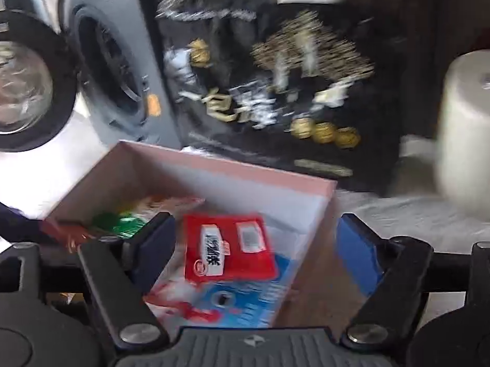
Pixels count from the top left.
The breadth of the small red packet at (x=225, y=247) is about 2.4 inches.
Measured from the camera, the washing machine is 41.4 inches away.
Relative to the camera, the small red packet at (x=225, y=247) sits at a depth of 10.5 inches.
